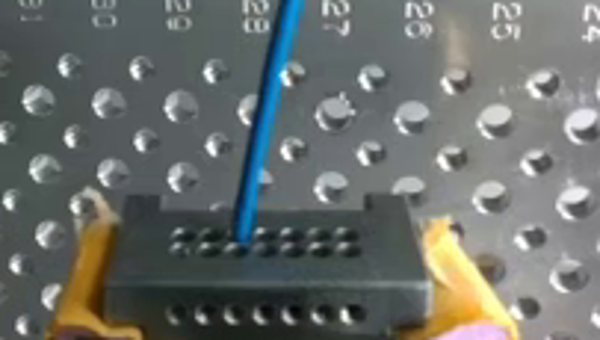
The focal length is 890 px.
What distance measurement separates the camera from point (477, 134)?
0.222 metres

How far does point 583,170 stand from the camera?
221 millimetres

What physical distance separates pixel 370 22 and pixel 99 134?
0.079 meters

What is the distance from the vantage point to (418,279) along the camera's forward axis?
4.52 inches

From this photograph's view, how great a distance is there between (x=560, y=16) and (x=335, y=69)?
0.054m

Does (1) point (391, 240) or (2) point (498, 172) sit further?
(2) point (498, 172)

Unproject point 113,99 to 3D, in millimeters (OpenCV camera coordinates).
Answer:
(-49, -19, 233)

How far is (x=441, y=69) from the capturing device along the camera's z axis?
0.217 m

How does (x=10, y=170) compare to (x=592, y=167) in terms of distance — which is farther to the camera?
(x=10, y=170)

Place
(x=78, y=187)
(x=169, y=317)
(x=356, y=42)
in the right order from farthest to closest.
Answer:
(x=78, y=187) → (x=356, y=42) → (x=169, y=317)

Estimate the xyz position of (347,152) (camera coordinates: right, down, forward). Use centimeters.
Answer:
(1.2, -0.5, 22.8)

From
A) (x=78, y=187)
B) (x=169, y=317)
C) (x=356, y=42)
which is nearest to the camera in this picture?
(x=169, y=317)

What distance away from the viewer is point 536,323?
0.238 metres

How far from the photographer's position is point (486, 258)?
0.233m

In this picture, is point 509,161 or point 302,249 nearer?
point 302,249

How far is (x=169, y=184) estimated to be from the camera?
0.239 m

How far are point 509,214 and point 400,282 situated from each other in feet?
0.394

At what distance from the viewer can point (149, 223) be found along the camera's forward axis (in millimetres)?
125

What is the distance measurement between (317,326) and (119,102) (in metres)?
0.134

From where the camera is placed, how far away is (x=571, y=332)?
0.778 ft

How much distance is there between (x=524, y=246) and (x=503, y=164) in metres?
0.023

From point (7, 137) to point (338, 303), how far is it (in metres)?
0.158

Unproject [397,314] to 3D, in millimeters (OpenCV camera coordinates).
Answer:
(12, 18, 115)
